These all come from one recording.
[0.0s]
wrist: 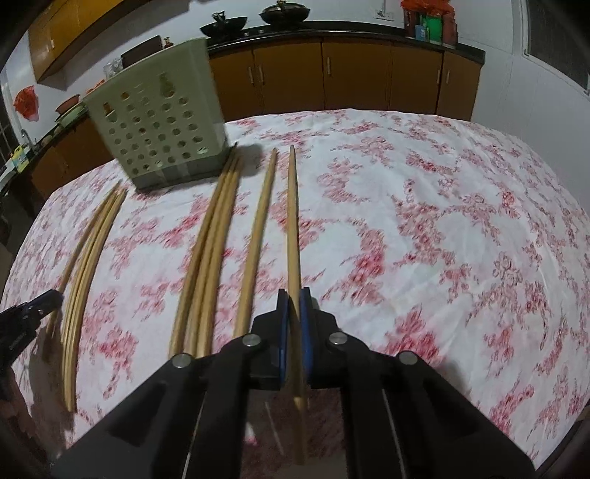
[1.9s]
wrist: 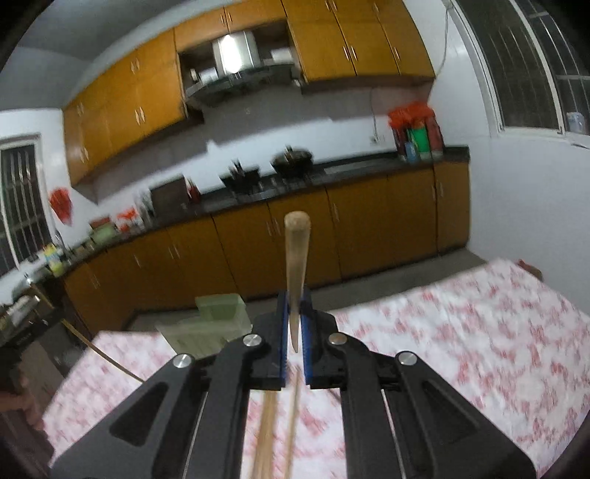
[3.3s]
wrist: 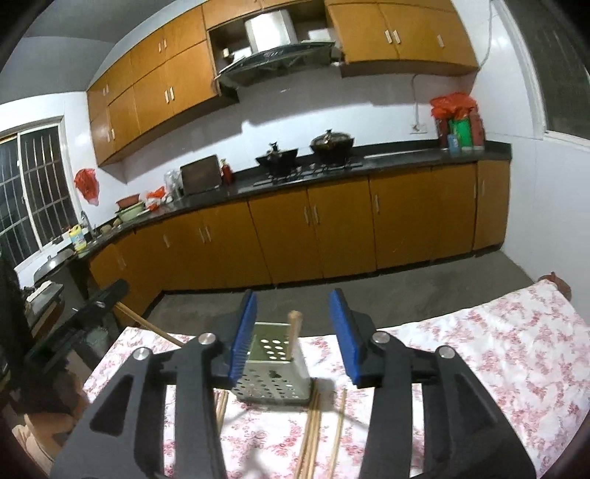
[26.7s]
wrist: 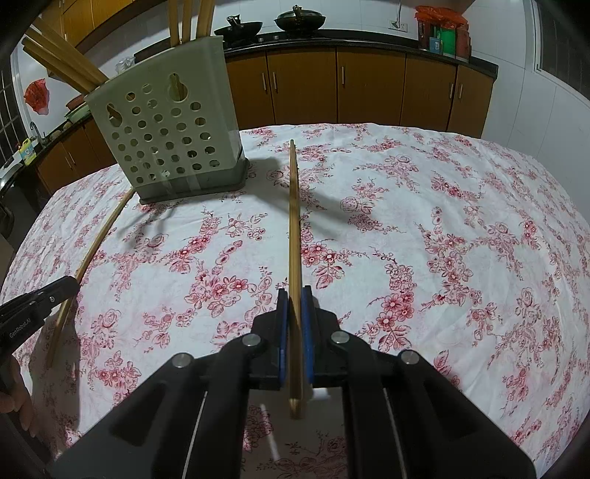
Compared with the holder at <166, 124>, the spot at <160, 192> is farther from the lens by 2 in.
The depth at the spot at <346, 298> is 5 in.
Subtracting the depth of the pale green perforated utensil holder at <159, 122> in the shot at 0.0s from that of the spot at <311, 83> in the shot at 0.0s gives 36 in.
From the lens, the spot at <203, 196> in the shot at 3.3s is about 68 in away.
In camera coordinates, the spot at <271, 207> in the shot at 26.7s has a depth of 7 in.
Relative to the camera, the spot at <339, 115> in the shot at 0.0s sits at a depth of 12 in.
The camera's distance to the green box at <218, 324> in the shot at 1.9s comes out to 11 in.
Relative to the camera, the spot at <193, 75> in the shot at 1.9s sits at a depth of 57 in.
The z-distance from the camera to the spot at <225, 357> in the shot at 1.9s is 3 in.
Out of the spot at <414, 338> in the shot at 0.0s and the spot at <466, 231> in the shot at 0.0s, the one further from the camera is the spot at <466, 231> in the shot at 0.0s.
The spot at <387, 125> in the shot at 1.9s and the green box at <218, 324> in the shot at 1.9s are 82 in apart.
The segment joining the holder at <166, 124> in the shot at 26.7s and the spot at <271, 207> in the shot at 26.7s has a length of 5 in.
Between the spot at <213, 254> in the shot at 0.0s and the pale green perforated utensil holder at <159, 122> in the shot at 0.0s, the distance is 6 in.
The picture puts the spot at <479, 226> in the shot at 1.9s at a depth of 53 in.
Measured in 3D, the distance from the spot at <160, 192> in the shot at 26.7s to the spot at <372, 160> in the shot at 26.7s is 9 in.
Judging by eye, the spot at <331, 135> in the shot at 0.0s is 10 in from the camera.
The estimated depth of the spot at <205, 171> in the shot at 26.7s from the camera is 8 in.
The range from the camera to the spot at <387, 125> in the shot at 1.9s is 68 in.
